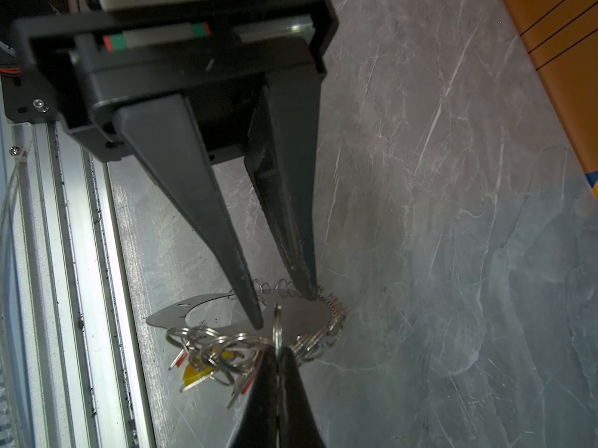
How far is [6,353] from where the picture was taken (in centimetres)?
20.8

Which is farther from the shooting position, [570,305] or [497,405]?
[570,305]

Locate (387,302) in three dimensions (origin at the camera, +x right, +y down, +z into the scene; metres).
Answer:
(0.106, 0.089, 0.322)

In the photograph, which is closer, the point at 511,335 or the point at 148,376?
the point at 148,376

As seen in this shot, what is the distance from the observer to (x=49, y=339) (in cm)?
22.0

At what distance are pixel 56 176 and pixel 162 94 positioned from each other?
280 millimetres

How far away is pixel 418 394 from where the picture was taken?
1.024 feet

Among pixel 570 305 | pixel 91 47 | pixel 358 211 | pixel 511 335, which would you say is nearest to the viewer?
pixel 91 47

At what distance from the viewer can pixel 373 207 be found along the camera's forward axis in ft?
1.118

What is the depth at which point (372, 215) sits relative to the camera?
1.109 ft

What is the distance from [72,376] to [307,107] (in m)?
0.305

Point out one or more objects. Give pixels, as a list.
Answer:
- keys (195,374)
- keyring (277,329)
- flat grey metal plate (300,316)

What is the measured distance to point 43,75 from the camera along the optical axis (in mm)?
63

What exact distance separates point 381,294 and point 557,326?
10.65 inches

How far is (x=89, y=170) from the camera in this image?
25.7 centimetres

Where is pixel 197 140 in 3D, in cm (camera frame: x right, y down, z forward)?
(-3.2, -2.4, 7.5)

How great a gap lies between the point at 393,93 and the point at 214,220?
0.394 m

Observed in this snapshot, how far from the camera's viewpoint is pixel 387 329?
316 millimetres
